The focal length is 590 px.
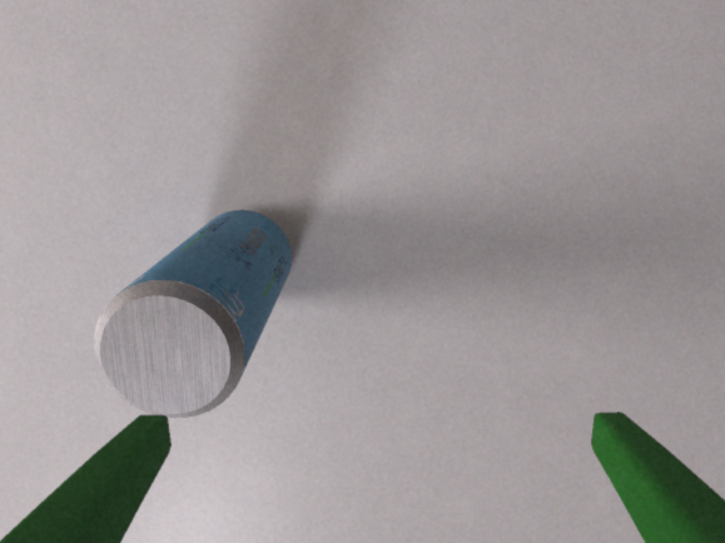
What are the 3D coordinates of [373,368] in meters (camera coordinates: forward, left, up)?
(0.353, -0.007, -0.058)

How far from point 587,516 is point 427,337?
167mm

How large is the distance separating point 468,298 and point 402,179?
79 mm

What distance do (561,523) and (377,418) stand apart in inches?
5.68

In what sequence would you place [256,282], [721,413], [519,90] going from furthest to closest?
1. [721,413]
2. [519,90]
3. [256,282]

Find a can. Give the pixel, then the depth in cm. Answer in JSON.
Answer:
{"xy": [194, 317], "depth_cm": 20.1}

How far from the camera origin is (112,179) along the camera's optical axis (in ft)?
1.058

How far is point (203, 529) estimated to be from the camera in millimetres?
389

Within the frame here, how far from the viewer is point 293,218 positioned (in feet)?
1.072

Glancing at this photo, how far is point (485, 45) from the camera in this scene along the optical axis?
0.299 metres

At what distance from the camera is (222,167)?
0.319 metres

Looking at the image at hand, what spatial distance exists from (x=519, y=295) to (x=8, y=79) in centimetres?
29.6

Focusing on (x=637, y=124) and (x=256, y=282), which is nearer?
(x=256, y=282)

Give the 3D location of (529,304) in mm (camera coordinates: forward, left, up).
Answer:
(339, -96, -19)

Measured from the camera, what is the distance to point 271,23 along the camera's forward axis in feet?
0.978

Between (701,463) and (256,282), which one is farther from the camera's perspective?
(701,463)

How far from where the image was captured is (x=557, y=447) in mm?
366

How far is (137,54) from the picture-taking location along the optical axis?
0.304 meters
